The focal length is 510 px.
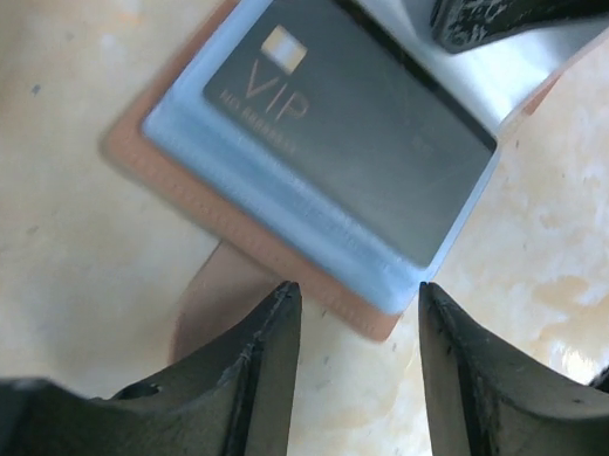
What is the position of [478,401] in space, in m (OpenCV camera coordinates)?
(0.028, 0.028, 0.078)

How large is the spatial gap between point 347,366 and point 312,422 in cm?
2.1

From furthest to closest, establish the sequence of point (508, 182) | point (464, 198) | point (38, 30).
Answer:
point (508, 182) > point (464, 198) > point (38, 30)

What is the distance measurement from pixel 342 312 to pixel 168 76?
0.288 ft

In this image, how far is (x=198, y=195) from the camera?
150 mm

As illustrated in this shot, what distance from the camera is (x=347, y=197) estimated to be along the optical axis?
15.0 cm

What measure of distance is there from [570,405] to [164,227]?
0.116 m

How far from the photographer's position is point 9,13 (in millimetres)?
125

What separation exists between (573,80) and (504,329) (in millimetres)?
105

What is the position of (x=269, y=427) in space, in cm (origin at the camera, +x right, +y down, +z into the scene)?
(-0.7, 4.1, 10.6)

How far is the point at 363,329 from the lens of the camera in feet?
0.541

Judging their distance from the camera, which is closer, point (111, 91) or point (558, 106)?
point (111, 91)

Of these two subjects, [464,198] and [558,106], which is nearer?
[464,198]

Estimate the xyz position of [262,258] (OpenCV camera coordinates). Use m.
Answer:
(-0.012, 0.009, 0.155)

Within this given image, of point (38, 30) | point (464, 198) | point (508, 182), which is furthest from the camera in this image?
point (508, 182)

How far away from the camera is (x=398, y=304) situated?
6.23 inches

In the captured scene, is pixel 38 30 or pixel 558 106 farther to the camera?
pixel 558 106

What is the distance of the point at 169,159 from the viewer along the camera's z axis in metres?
0.148

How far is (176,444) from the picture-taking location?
0.176ft

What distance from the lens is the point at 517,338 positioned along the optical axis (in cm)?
18.8

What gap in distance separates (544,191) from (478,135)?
4.8cm

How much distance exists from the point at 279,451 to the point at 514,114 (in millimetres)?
142

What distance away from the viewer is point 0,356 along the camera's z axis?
13.6 centimetres
